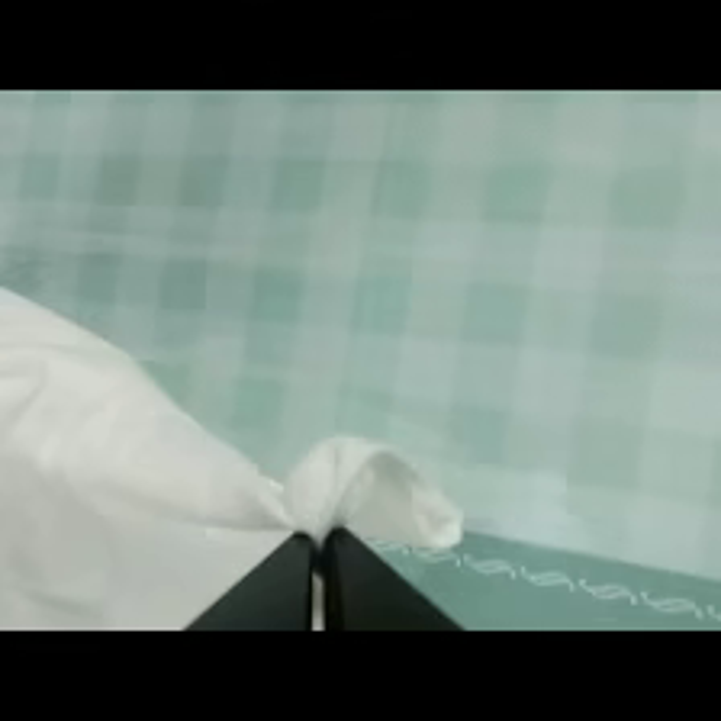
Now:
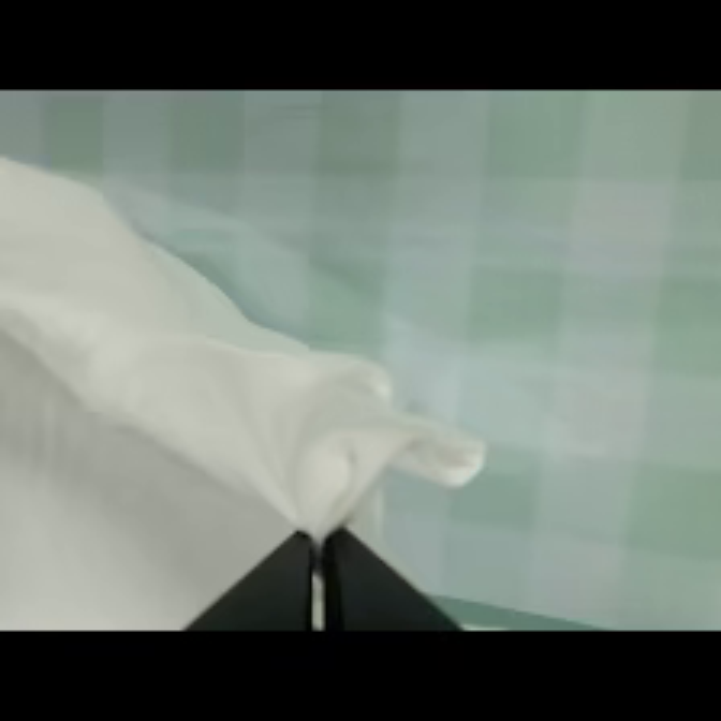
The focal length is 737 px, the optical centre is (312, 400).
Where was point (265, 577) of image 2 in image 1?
on the gripper
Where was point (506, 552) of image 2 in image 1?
[617, 489]
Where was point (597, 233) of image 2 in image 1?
[693, 253]
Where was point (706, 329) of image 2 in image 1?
out of view
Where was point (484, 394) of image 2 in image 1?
[604, 366]
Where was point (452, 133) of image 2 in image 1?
[588, 183]
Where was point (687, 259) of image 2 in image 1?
out of view
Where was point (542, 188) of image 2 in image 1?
[653, 221]
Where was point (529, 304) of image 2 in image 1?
[641, 301]
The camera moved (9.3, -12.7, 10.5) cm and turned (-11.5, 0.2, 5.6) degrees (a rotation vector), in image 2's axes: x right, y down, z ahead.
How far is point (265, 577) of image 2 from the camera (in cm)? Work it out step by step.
Same point in image 1: it moves with the camera, so can't triangulate
Estimated depth ≈ 15.5 cm
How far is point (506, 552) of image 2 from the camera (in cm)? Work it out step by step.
Same point in image 1: (617, 489)
Lens distortion: small
With the camera's turn undone = (617, 489) rotated by (11.5, -0.2, -5.6) degrees = (614, 311)
Disparity in y = 311 - 552 = -241 px
Pixels from centre = 311 - 400 = -89 px
Depth = (focal length × move down - pixels from centre × move ahead) / disparity = (737 × (-12.7) - (-89) × 10.5) / (-241) = (-9359.9 - (-934.5)) / (-241) = -8425.4 / (-241) = 35.0 cm
